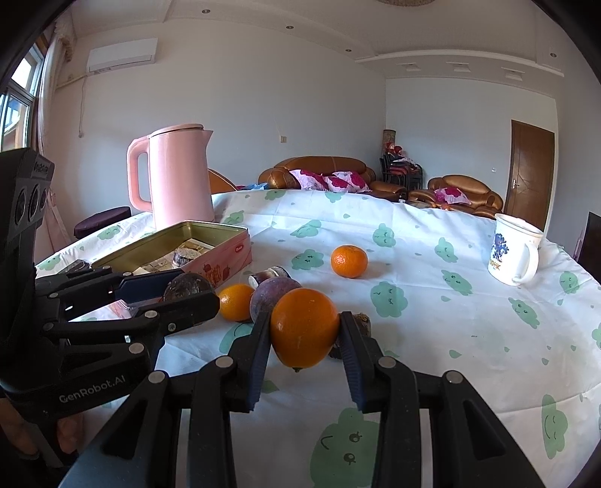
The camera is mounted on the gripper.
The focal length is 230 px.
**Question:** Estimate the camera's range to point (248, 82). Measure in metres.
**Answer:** 2.171 m

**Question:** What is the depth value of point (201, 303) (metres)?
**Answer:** 0.125 m

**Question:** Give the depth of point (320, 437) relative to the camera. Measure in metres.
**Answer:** 0.110 m

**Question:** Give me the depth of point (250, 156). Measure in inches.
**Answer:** 102.1 in

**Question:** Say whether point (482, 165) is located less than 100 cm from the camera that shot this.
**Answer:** no

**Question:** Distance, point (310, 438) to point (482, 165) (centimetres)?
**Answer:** 442.1 cm

